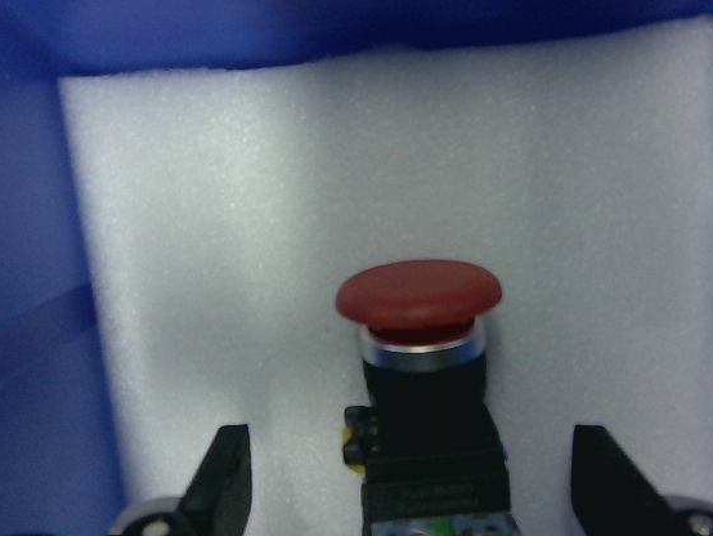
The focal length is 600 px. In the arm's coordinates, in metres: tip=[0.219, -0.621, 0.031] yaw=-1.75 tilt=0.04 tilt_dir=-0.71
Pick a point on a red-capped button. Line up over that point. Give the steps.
Red-capped button: at (424, 294)
Where the gripper would land: (417, 443)
Gap right in the picture ≈ 0.000 m
Gap up in the picture ≈ 0.046 m
Picture right, in the arm's axes = (cos(yaw), sin(yaw)) = (cos(-1.75), sin(-1.75)) = (-0.178, -0.984)
Picture up, in the arm's axes = (-sin(yaw), cos(yaw)) = (0.984, -0.178)
Move = gap right * picture right + gap up * picture up = 0.000 * (-0.178, -0.984) + 0.046 * (0.984, -0.178) = (0.045, -0.008) m
Goal = tip + move = (0.219, -0.621) + (0.045, -0.008) = (0.264, -0.629) m
Distance to move = sqrt(0.045^2 + (-0.008)^2) = 0.046 m
Lined up before the move (within 0.02 m)? 0.046 >= 0.02, so no
